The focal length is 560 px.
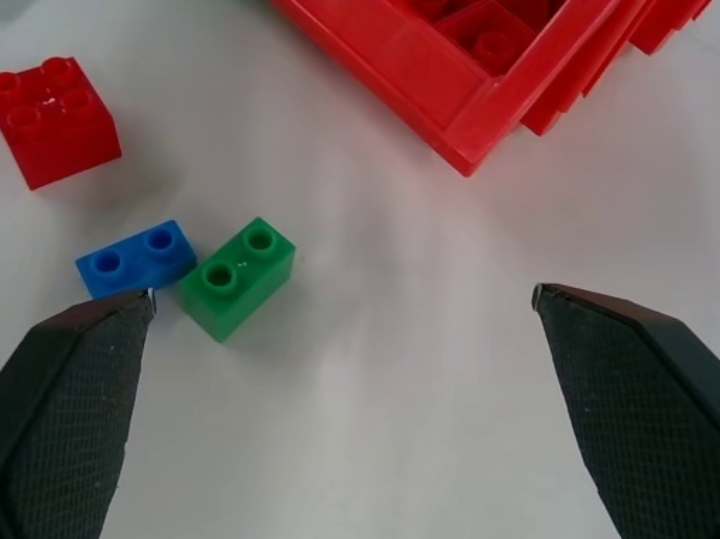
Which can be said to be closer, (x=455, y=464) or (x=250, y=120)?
(x=455, y=464)

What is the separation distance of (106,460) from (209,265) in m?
0.084

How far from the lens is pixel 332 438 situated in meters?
0.164

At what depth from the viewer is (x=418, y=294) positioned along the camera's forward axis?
0.632 feet

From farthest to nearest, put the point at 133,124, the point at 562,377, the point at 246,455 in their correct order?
1. the point at 133,124
2. the point at 246,455
3. the point at 562,377

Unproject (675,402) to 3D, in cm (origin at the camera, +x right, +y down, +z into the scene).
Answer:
(3.7, 1.6, 6.8)

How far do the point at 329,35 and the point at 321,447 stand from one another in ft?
0.470

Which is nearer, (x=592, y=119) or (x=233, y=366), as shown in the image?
(x=233, y=366)

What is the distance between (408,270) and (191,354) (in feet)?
0.258

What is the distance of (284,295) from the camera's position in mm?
185

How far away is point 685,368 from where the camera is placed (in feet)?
0.227

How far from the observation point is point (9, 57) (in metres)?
0.218

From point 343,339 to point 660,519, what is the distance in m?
0.118

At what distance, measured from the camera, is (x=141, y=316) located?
0.319 feet

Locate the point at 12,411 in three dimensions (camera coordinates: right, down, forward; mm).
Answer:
(-39, 16, 59)

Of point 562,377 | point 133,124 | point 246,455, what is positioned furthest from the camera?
point 133,124

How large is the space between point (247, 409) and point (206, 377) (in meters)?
0.016

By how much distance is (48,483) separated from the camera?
6.1 cm

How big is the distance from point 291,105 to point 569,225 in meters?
0.119

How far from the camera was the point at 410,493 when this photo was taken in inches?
6.29

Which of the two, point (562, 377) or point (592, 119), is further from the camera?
point (592, 119)

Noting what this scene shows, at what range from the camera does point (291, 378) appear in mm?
171

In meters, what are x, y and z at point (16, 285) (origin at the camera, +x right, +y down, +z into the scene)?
(-0.110, 0.005, 0.170)
